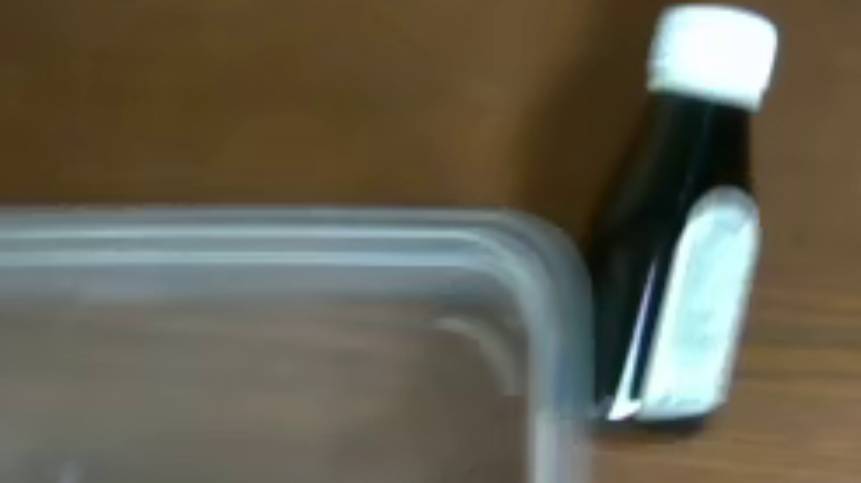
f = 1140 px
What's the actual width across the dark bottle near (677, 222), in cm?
Maybe 4 centimetres.
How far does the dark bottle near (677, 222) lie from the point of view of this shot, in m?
0.30 metres, roughly.
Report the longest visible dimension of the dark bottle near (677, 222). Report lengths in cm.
Approximately 12 centimetres.
